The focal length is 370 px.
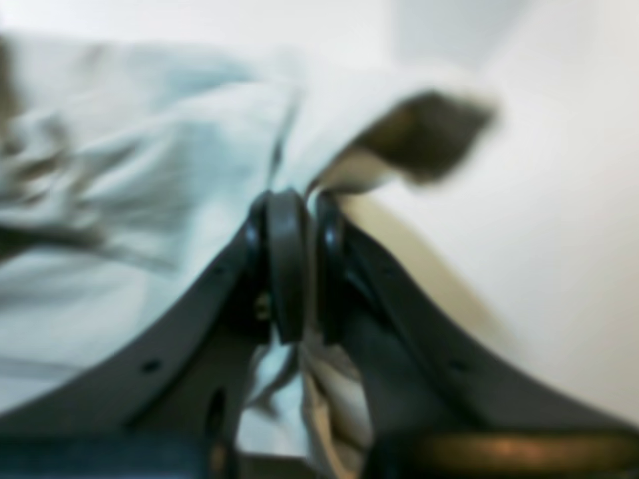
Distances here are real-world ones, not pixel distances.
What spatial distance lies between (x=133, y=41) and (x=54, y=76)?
0.148 ft

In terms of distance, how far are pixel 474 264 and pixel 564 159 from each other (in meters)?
0.118

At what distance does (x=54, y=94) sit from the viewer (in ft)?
0.604

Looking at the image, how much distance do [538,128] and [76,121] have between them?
12.50 inches

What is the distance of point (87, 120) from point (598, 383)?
0.423 metres

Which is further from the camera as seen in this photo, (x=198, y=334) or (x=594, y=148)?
(x=594, y=148)

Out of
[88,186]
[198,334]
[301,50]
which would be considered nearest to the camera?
[198,334]

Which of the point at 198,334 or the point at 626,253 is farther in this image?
the point at 626,253

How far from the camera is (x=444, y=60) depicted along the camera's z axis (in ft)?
0.876

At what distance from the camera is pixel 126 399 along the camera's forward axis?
0.049 m

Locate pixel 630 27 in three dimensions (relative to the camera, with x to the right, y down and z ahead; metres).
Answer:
(0.268, -0.183, 0.319)

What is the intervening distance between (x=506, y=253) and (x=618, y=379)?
6.43 inches

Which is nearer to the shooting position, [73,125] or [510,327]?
[73,125]

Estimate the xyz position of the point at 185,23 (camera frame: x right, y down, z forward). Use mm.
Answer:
(-81, -131, 217)

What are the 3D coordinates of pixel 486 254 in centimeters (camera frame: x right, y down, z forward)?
(12.6, 1.1, 28.0)

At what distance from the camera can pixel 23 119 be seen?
179 mm

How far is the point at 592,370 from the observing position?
12.30 inches

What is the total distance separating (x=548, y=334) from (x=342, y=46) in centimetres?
27.1

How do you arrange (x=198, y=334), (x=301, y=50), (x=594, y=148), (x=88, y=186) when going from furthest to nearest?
1. (x=594, y=148)
2. (x=301, y=50)
3. (x=88, y=186)
4. (x=198, y=334)

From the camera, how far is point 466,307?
27.5 centimetres

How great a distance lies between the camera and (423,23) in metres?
0.262

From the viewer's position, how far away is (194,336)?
0.206 ft

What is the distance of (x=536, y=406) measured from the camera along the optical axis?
51 mm
